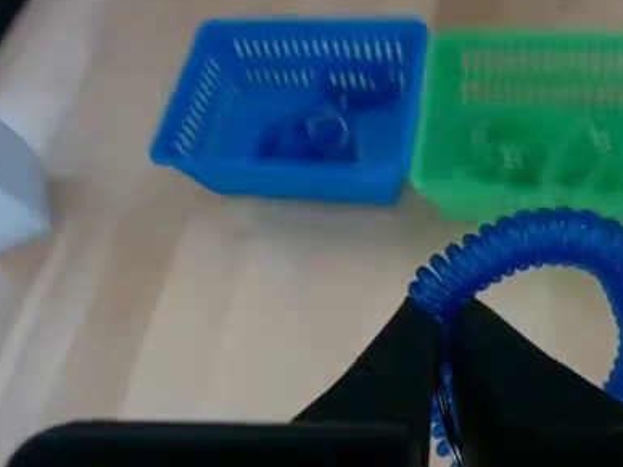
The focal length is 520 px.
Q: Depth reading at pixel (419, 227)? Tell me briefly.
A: About 31.4 cm.
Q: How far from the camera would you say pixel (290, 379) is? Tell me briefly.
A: Maybe 29.4 cm.
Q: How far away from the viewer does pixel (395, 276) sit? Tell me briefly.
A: Pixel (395, 276) sits about 30.4 cm away.
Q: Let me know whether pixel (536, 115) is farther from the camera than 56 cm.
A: No
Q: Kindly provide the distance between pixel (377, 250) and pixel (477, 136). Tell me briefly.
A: Approximately 9.9 cm.
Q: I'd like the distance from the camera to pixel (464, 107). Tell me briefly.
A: The depth is 33.5 cm.
